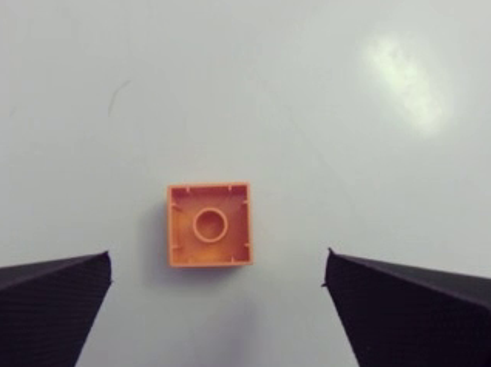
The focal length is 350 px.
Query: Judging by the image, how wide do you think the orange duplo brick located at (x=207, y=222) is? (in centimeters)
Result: 3.2
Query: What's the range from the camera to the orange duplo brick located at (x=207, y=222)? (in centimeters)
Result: 13.3
